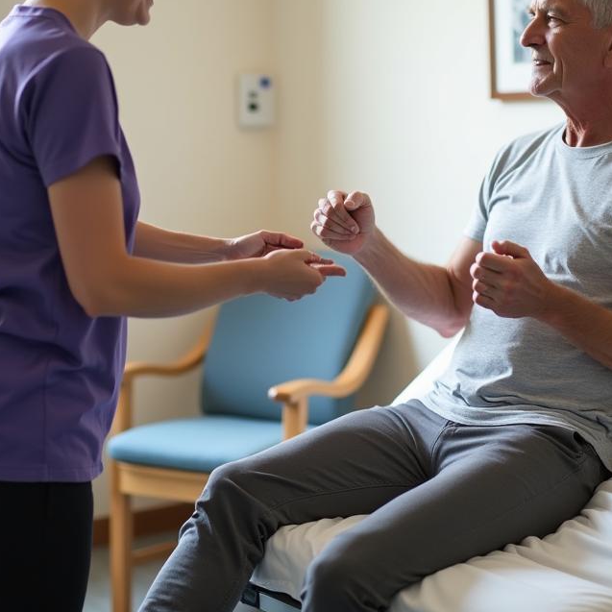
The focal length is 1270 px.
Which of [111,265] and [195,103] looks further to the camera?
[195,103]

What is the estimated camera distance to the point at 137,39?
3786 mm

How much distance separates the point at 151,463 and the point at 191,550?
1261mm

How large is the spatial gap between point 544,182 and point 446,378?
1.34 ft

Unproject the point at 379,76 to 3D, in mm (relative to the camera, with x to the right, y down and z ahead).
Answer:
(212, -667, 3661)

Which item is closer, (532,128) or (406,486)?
(406,486)

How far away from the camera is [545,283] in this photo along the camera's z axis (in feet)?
6.74

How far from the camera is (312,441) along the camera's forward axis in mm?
2212

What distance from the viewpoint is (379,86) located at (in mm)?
3665

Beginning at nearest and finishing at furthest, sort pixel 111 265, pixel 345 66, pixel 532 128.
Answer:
pixel 111 265 → pixel 532 128 → pixel 345 66

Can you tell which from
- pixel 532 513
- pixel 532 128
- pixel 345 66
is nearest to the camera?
pixel 532 513

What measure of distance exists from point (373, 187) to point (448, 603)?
2058 mm

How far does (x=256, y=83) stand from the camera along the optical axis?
4026mm

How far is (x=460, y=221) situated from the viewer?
3.41 metres

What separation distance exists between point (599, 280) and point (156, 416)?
2.07m

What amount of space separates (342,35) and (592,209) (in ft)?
5.65

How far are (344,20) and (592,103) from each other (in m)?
1.60

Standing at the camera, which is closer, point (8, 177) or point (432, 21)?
point (8, 177)

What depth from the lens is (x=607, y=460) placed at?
84.7 inches

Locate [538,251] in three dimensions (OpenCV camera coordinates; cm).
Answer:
(42, -10, 230)

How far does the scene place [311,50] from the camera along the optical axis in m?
3.92

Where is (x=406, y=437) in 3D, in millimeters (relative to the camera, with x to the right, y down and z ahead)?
(178, 232, 2257)

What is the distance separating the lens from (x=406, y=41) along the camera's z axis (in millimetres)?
3549
